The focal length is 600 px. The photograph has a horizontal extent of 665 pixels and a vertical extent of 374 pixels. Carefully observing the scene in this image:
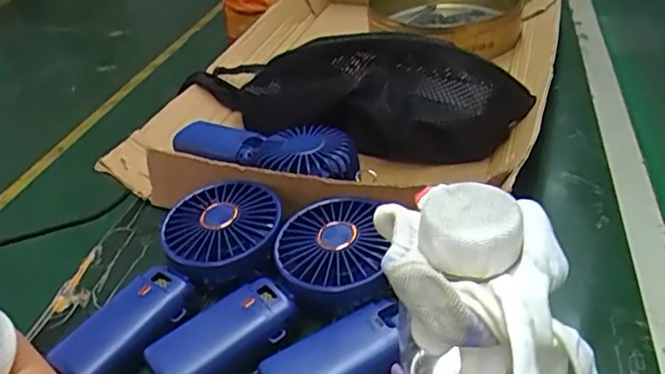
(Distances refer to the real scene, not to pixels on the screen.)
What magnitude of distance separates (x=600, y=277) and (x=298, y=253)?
20.3cm

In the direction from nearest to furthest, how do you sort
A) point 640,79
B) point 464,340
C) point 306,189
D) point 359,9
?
point 464,340
point 306,189
point 359,9
point 640,79

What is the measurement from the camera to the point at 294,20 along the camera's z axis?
786 mm

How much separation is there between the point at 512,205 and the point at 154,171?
0.33m

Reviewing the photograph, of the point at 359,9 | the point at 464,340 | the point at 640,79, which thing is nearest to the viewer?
the point at 464,340

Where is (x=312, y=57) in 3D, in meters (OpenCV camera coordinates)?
(-0.017, -0.112, 0.520)

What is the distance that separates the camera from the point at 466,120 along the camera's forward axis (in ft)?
1.66

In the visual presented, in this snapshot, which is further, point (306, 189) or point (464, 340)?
point (306, 189)

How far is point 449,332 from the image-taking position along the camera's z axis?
246mm

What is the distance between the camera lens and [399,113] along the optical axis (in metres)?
0.51

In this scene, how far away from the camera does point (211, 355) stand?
1.179ft

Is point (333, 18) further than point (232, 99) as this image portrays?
Yes

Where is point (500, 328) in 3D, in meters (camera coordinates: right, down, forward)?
(0.066, 0.056, 0.238)

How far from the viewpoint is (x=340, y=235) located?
1.298 ft

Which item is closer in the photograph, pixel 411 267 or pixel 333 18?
pixel 411 267

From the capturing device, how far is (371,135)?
0.53 metres

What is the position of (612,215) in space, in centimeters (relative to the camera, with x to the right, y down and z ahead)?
(22.1, 2.3, 47.5)

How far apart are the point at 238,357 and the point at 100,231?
105.7 centimetres

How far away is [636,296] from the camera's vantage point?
40.0cm

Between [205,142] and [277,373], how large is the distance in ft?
0.84

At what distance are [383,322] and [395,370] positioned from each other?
0.05m

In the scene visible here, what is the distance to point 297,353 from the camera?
0.35 meters

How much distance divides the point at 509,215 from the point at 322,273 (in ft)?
0.58
